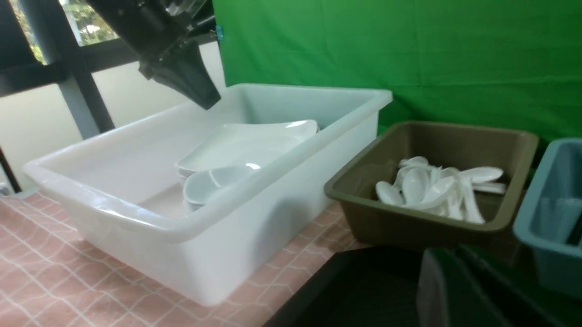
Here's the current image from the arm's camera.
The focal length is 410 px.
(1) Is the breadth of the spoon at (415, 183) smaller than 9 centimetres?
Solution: Yes
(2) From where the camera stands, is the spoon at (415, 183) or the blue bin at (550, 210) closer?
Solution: blue bin
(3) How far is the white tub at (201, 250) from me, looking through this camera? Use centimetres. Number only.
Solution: 46.3
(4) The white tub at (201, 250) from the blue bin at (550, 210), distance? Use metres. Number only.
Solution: 0.438
